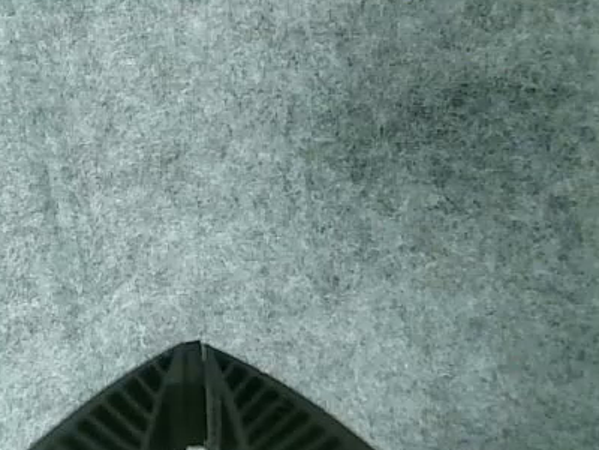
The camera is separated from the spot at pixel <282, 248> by 216 millimeters.
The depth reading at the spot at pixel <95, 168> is 217 millimeters.
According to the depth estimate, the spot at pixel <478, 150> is 214 millimeters from the camera.
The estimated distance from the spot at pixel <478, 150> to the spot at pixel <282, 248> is 67 millimeters.
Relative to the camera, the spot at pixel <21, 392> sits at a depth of 222 millimeters.
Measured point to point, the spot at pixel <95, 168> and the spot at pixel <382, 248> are 96 millimeters apart.
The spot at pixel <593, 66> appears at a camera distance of 211 millimeters.
